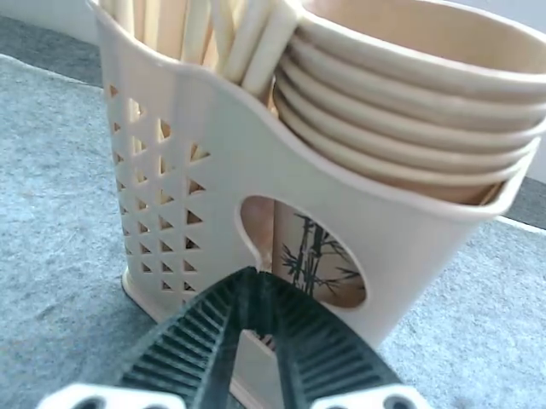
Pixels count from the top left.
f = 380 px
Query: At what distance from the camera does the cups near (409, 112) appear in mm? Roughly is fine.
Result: 76
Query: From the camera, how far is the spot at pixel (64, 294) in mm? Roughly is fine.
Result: 217
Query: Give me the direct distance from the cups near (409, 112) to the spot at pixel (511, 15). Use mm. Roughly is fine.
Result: 360
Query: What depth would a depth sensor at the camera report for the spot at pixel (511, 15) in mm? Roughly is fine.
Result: 346
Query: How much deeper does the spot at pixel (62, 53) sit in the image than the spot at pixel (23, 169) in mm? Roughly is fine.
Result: 144
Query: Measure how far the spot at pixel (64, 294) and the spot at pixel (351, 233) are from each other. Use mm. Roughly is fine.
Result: 189
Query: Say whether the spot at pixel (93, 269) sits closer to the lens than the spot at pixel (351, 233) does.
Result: no
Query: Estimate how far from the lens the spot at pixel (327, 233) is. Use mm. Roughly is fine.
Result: 110
